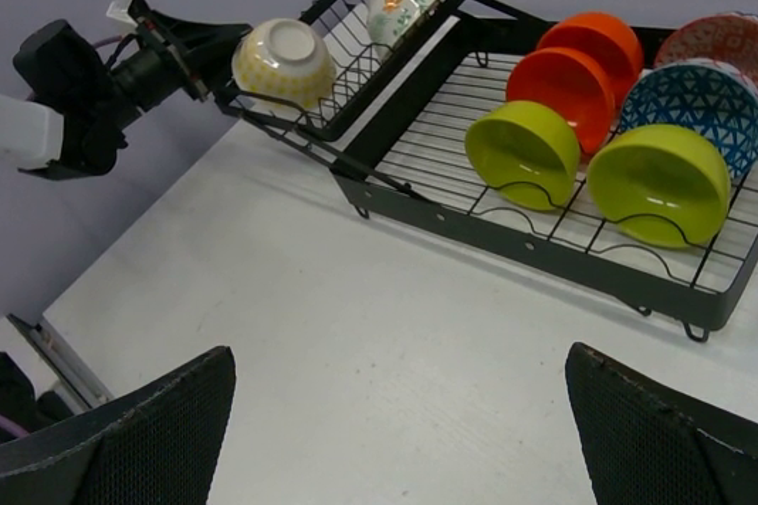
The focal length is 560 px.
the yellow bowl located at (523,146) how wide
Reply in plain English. The breadth of the yellow bowl located at (523,146) is about 4.1in.
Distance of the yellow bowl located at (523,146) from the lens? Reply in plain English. Relative to the camera, the yellow bowl located at (523,146) sits at a depth of 20.3in.
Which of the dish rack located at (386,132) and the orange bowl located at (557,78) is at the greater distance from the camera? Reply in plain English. Seen from the camera, of the dish rack located at (386,132) and the orange bowl located at (557,78) the further one is the dish rack.
